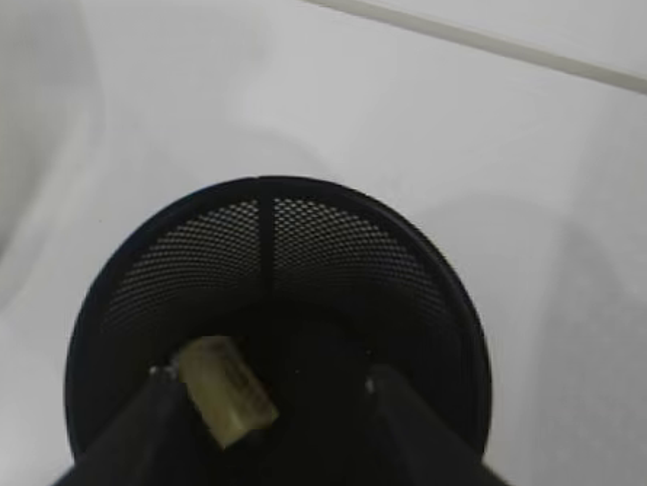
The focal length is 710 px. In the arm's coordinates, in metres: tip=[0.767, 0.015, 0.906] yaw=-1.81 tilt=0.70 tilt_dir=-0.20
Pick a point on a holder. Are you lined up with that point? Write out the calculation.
Holder: pixel (272, 200)
Where the gripper would land, going straight down: (273, 410)
Offset right in the image ≈ 0.001 m
Offset up in the image ≈ 0.043 m
Image right, in the arm's axes = (cos(yaw), sin(yaw)) = (cos(-1.81), sin(-1.81)) = (-0.237, -0.972)
Image up, in the arm's axes = (-sin(yaw), cos(yaw)) = (0.972, -0.237)
Move = offset right × image right + offset up × image up = 0.001 × (-0.237, -0.972) + 0.043 × (0.972, -0.237) = (0.042, -0.011) m
Goal = tip + move = (0.767, 0.015) + (0.042, -0.011) = (0.809, 0.004) m
Distance to move = √(0.042² + (-0.011)²) = 0.043 m
Lined up (within 0.02 m)? 0.043 ≥ 0.02, so no
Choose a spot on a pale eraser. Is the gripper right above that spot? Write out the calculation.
Pale eraser: pixel (227, 387)
Where the gripper would land, going straight down: (273, 410)
Offset right in the image ≈ -0.014 m
Offset up in the image ≈ 0.007 m
Image right, in the arm's axes = (cos(yaw), sin(yaw)) = (cos(-1.81), sin(-1.81)) = (-0.237, -0.972)
Image up, in the arm's axes = (-sin(yaw), cos(yaw)) = (0.972, -0.237)
Move = offset right × image right + offset up × image up = -0.014 × (-0.237, -0.972) + 0.007 × (0.972, -0.237) = (0.010, 0.012) m
Goal = tip + move = (0.767, 0.015) + (0.010, 0.012) = (0.777, 0.027) m
Distance to move = √(0.010² + 0.012²) = 0.016 m
Lined up (within 0.02 m)? 0.016 < 0.02, so yes
